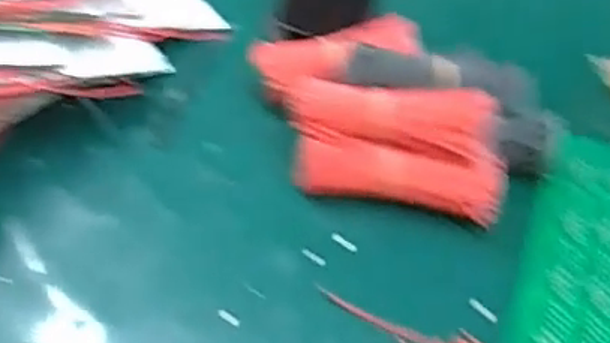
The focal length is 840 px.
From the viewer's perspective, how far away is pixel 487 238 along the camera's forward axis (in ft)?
1.775

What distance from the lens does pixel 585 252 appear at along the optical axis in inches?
21.28

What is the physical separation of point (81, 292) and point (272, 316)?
0.378ft

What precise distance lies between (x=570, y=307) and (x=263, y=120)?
223 millimetres

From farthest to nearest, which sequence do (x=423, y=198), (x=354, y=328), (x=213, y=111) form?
1. (x=213, y=111)
2. (x=423, y=198)
3. (x=354, y=328)

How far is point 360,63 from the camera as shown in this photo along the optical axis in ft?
1.874

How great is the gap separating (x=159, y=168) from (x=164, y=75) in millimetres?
89

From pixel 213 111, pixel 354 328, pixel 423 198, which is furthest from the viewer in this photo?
pixel 213 111

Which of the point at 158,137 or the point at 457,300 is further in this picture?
the point at 158,137

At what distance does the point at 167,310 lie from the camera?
1.637ft

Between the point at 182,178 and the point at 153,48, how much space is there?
0.117 metres

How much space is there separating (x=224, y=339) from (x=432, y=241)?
0.470ft

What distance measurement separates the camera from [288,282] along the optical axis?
51.4 centimetres

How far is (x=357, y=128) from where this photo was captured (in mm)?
554

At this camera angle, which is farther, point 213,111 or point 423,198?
point 213,111

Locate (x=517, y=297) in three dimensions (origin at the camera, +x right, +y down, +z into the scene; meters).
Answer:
(0.118, 0.070, 0.516)

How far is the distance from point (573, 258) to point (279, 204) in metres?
0.174

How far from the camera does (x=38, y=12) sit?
57.2 cm

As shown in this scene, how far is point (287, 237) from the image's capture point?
534mm

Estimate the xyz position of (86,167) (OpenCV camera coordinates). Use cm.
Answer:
(-15.1, -0.2, 56.8)

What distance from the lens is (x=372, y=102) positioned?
1.824 feet

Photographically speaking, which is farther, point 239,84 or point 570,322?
point 239,84

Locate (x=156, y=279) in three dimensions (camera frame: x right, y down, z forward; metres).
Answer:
(-0.091, 0.066, 0.513)
